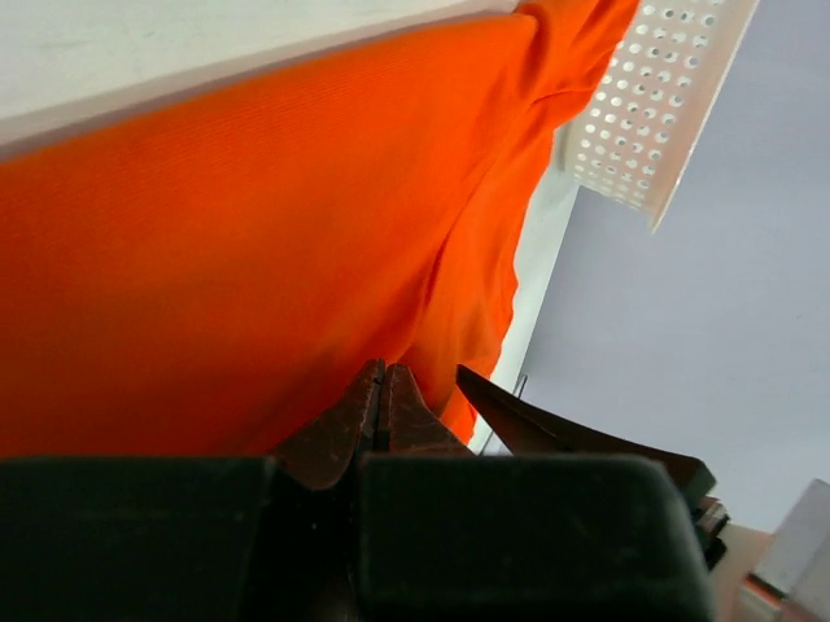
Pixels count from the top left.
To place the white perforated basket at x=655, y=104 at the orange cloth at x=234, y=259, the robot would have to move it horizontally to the left in the image.
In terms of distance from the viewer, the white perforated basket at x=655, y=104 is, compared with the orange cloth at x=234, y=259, farther.
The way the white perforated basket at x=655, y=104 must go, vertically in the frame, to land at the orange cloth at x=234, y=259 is down.
